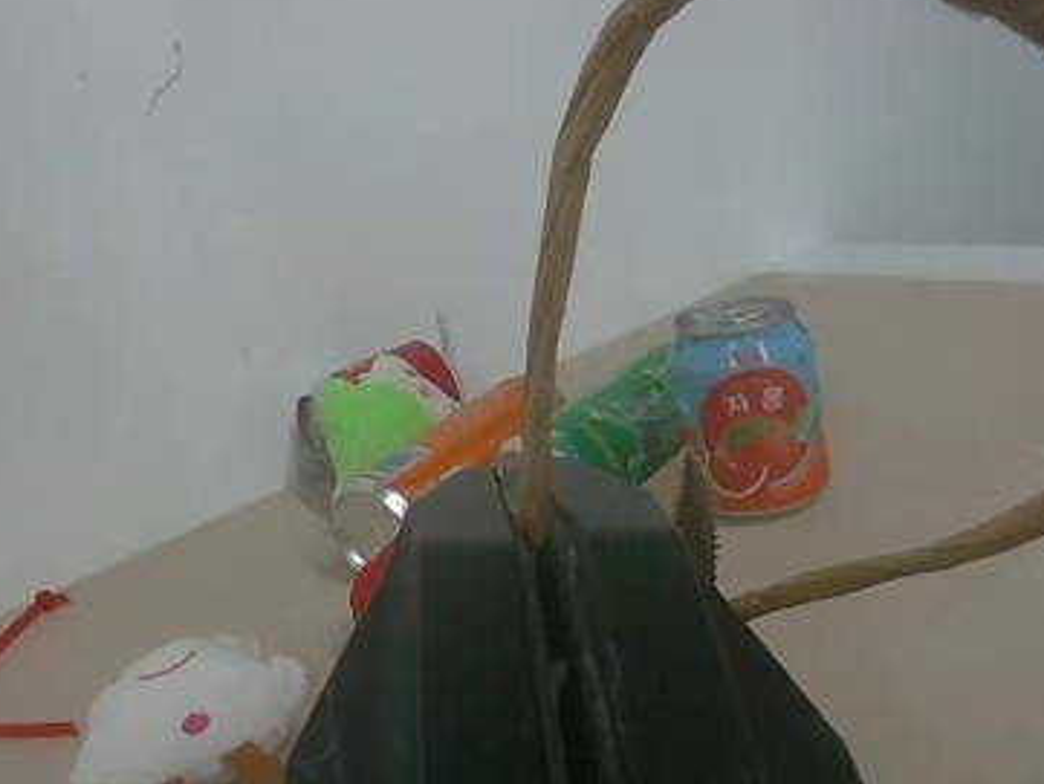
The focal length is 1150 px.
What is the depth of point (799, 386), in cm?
51.3
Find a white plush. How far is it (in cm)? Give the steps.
Pixel: (200, 698)
Opposite edges: (78, 756), (304, 675)
Size in the image = sqrt((304 - 78)^2 + (756 - 675)^2) = 240 px
Physical size ≈ 8.7 cm
Depth = focal length * physical size / size in the image = 1150 * 8.7 / 240 = 41.7 cm
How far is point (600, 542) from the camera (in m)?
0.074
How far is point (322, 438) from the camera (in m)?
0.652
